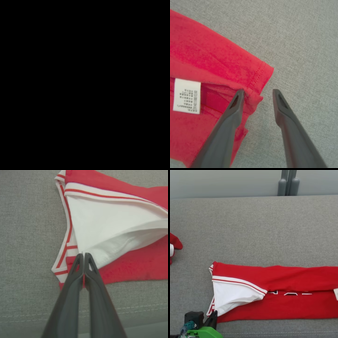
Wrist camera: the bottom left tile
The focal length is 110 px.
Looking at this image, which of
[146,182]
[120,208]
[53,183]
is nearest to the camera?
[120,208]

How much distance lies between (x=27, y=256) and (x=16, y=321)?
0.259ft

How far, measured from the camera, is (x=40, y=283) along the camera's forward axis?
0.137 meters

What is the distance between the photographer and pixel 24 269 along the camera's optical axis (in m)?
0.136

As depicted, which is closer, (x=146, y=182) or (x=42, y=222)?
(x=42, y=222)

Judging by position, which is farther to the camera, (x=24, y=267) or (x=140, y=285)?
(x=140, y=285)

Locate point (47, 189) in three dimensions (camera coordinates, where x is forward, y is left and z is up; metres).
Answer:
(0.174, 0.058, 0.103)

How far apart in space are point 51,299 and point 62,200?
14.1 centimetres

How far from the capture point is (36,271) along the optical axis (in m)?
0.138

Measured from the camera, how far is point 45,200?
0.166m

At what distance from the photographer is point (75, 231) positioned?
5.42 inches

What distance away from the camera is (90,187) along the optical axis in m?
0.149

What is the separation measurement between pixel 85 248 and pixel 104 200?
7.2cm

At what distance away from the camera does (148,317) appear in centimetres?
15.9

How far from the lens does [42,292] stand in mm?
137

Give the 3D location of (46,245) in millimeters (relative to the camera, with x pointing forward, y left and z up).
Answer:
(146, 49, 11)

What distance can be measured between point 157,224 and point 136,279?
75 millimetres

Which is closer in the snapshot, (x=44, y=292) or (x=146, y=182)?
(x=44, y=292)

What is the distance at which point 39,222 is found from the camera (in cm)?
15.3

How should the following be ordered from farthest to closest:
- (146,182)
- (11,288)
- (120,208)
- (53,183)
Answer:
(146,182) > (53,183) > (120,208) > (11,288)

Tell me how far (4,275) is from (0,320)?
53 mm

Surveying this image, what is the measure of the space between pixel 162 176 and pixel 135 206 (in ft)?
0.537

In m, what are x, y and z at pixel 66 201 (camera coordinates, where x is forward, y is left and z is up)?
(0.158, 0.025, 0.075)
